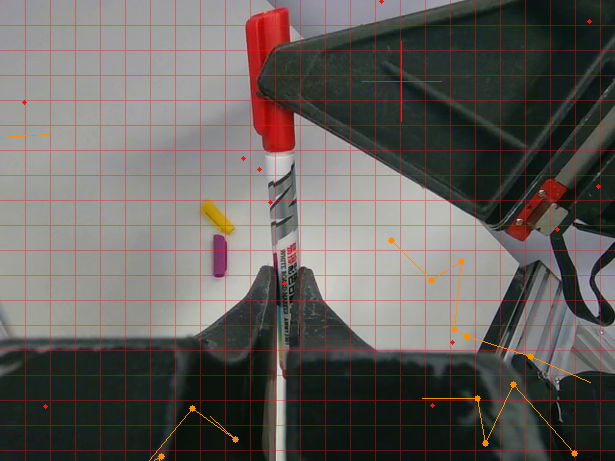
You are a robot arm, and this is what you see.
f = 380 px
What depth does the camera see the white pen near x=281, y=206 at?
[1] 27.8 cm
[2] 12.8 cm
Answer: 2
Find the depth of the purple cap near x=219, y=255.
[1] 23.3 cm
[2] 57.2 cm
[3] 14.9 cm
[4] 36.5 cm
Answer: 4
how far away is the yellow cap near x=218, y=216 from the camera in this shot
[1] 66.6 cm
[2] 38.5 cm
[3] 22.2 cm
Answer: 2
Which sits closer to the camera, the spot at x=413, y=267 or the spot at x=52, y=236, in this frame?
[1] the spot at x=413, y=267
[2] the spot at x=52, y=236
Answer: 2
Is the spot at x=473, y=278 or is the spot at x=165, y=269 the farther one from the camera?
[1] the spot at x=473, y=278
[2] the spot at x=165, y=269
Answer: 1
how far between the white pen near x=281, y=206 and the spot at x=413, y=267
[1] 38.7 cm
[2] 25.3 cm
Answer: 1
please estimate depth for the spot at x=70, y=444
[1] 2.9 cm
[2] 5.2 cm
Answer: 1
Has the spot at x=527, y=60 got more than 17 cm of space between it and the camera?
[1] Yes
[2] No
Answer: 2
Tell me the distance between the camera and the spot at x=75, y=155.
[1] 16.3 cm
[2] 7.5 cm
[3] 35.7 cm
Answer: 3
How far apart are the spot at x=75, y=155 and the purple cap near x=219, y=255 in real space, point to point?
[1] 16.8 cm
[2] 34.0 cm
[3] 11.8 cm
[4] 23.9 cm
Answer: 1
